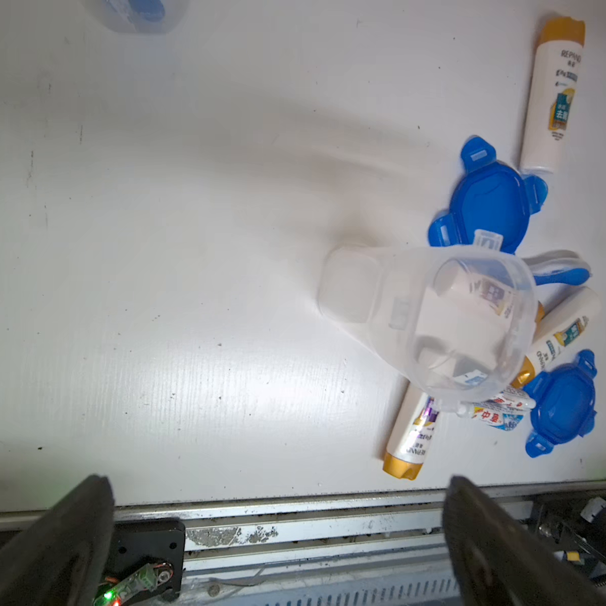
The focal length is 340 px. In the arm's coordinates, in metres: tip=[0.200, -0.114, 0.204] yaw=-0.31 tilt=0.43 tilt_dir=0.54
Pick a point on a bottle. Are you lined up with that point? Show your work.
Bottle: at (563, 32)
Going straight down, the gripper lands at: (209, 333)
Error right in the picture: about 0.303 m
Error up in the picture: about 0.236 m
Picture right, in the arm's axes = (cos(yaw), sin(yaw)) = (cos(-0.31), sin(-0.31)) = (0.952, -0.305)
Picture up, in the arm's axes = (-sin(yaw), cos(yaw)) = (0.305, 0.952)
Move = error right * picture right + error up * picture up = 0.303 * (0.952, -0.305) + 0.236 * (0.305, 0.952) = (0.360, 0.132) m
Target = tip + move = (0.200, -0.114) + (0.360, 0.132) = (0.560, 0.018) m
Length of the move = sqrt(0.360^2 + 0.132^2) = 0.383 m
Lined up (within 0.02 m)? 0.383 >= 0.02, so no
